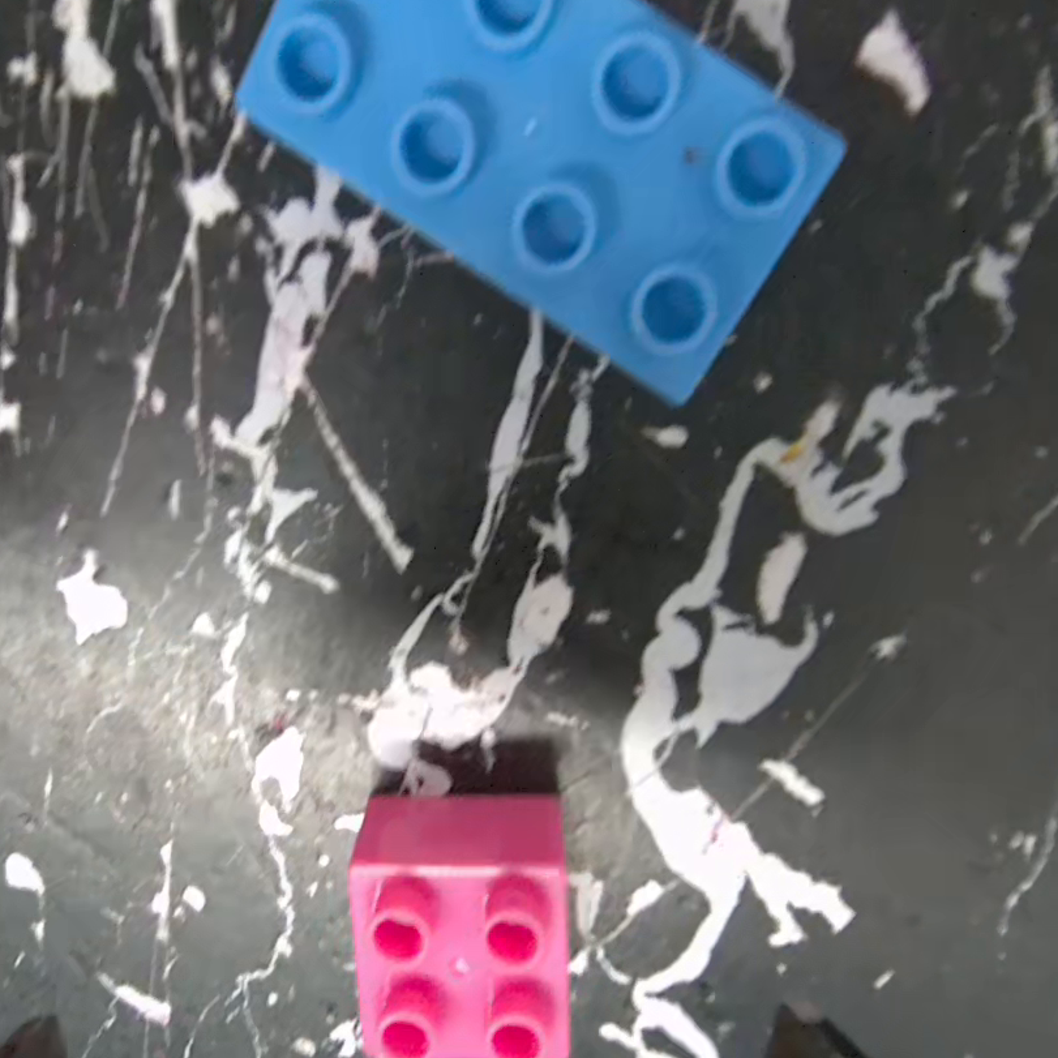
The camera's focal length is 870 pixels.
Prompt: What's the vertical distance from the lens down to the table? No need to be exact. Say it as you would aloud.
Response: thirteen centimetres

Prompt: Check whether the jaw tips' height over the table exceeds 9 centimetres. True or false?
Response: false

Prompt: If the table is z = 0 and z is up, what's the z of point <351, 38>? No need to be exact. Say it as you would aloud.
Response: two centimetres

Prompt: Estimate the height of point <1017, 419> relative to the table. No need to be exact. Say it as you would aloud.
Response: zero centimetres

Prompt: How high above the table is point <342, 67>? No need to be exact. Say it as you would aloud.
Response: two centimetres

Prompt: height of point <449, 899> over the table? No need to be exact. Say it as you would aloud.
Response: two centimetres

